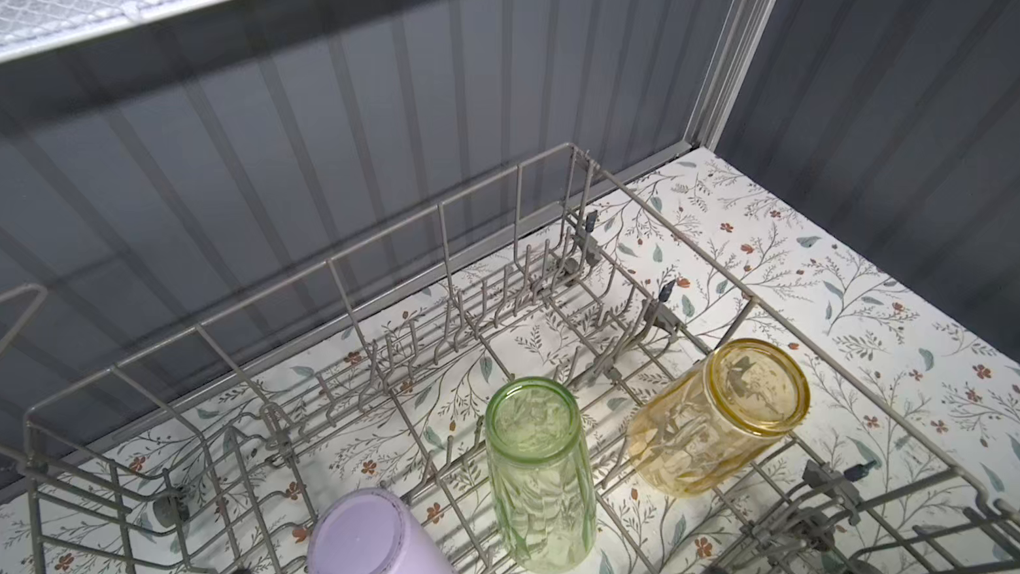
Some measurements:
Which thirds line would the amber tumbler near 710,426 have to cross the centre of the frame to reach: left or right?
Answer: left
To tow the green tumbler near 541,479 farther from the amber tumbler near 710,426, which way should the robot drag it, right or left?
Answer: left
